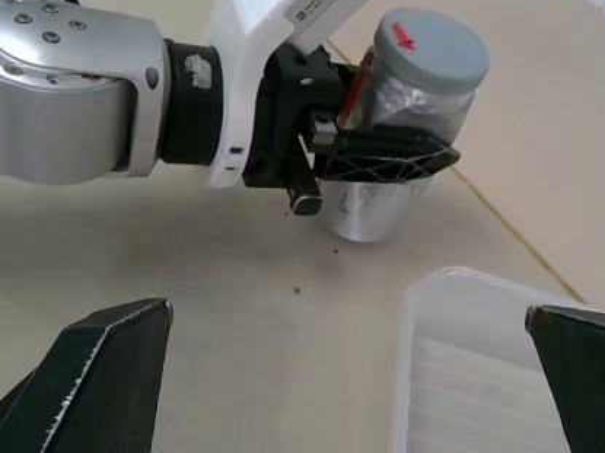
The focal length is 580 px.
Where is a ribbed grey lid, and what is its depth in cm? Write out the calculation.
Location: (429, 48)
Endpoints: (379, 25), (483, 77)
Span in the image = sqrt((483 - 379)^2 + (77 - 25)^2) = 116 px
Real span: about 5.1 cm
Distance = focal length * real span / span in the image = 580 * 5.1 / 116 = 25.5 cm
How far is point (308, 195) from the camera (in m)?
0.249
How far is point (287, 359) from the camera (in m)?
0.257
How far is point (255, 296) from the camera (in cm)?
27.2
